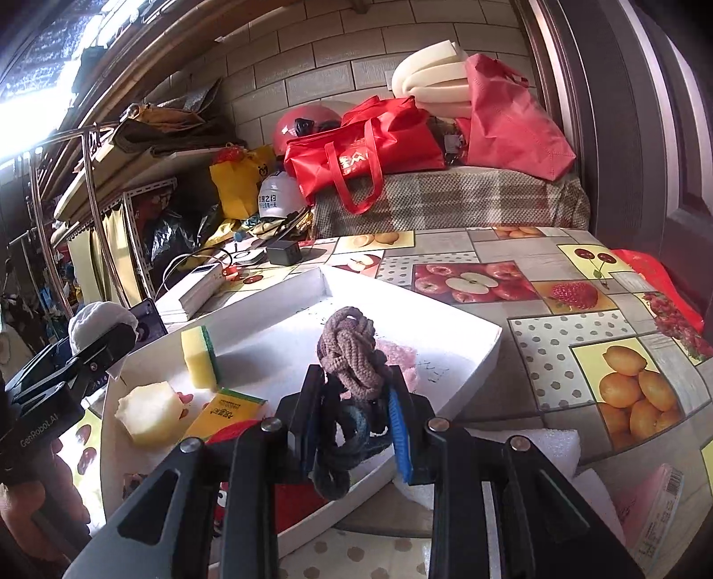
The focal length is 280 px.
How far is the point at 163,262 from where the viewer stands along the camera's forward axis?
35.17 inches

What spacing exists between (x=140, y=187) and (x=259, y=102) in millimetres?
609

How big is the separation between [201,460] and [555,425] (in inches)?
8.29

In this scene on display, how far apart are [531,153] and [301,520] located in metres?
0.700

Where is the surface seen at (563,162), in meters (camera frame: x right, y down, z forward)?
(0.471, -0.313, 0.419)

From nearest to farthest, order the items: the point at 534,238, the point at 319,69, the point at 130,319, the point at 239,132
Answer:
1. the point at 130,319
2. the point at 534,238
3. the point at 319,69
4. the point at 239,132

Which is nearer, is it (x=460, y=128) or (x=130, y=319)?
(x=130, y=319)

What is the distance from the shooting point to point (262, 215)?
87.1cm

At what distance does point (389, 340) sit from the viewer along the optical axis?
0.266 m

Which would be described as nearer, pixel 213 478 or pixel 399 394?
pixel 213 478

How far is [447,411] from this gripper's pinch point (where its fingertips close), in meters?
0.065

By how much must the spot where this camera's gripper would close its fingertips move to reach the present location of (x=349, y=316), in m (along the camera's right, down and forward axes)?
(-0.003, -0.030, 0.000)

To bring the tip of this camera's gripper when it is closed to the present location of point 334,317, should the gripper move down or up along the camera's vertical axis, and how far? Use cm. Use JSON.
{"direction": "up", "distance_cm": 2.9}

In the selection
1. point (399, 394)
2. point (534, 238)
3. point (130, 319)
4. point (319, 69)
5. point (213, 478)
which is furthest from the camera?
point (319, 69)

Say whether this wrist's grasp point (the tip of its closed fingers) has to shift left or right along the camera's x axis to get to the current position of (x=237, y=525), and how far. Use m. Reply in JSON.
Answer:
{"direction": "left", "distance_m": 0.026}

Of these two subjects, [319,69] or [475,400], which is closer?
[475,400]

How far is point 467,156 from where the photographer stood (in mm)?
615

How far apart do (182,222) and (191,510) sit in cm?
109.1

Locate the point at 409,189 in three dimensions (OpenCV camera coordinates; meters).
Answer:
(0.138, -0.278, 0.626)

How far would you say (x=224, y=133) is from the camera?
90.4 centimetres

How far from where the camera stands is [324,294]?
14.71 inches

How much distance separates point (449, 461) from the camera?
0.204 feet

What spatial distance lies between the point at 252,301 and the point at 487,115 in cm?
63.5

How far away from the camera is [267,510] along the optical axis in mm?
49

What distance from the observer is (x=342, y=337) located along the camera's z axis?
0.113m

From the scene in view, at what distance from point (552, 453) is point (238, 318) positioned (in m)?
0.333

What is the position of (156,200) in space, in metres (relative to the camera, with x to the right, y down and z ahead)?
(-0.847, -0.441, 0.903)
